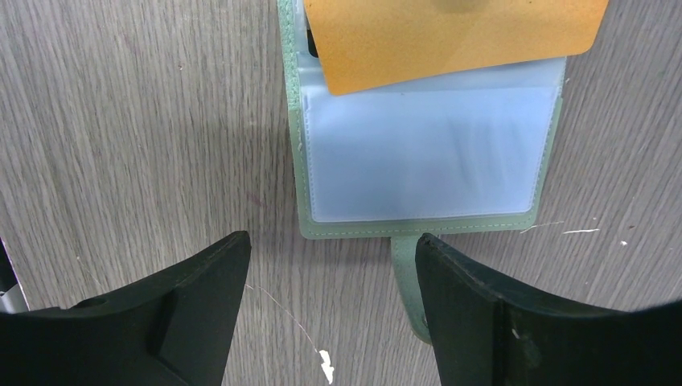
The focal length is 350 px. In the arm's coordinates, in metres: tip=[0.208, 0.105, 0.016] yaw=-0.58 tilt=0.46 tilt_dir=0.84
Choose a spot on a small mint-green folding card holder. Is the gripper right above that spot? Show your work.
Small mint-green folding card holder: at (422, 152)
Where the gripper would land: (329, 236)
Error right in the picture ≈ 0.036 m
Error up in the picture ≈ 0.038 m
Picture right, in the arm's axes = (cos(yaw), sin(yaw)) = (cos(-0.58), sin(-0.58)) = (0.836, -0.548)
Picture up, in the arm's axes = (-sin(yaw), cos(yaw)) = (0.548, 0.836)
Move = error right * picture right + error up * picture up = 0.036 * (0.836, -0.548) + 0.038 * (0.548, 0.836) = (0.051, 0.012) m
New position = tip + move = (0.208, 0.105) + (0.051, 0.012) = (0.259, 0.117) m
Length of the move = sqrt(0.051^2 + 0.012^2) = 0.052 m
Lined up (within 0.02 m)? 0.052 >= 0.02, so no
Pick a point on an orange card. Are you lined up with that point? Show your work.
Orange card: at (389, 42)
Where the gripper would land: (329, 236)
Error right in the picture ≈ 0.020 m
Error up in the picture ≈ 0.078 m
Picture right, in the arm's axes = (cos(yaw), sin(yaw)) = (cos(-0.58), sin(-0.58)) = (0.836, -0.548)
Picture up, in the arm's axes = (-sin(yaw), cos(yaw)) = (0.548, 0.836)
Move = error right * picture right + error up * picture up = 0.020 * (0.836, -0.548) + 0.078 * (0.548, 0.836) = (0.059, 0.054) m
New position = tip + move = (0.208, 0.105) + (0.059, 0.054) = (0.267, 0.159) m
Length of the move = sqrt(0.059^2 + 0.054^2) = 0.080 m
Lined up (within 0.02 m)? 0.080 >= 0.02, so no
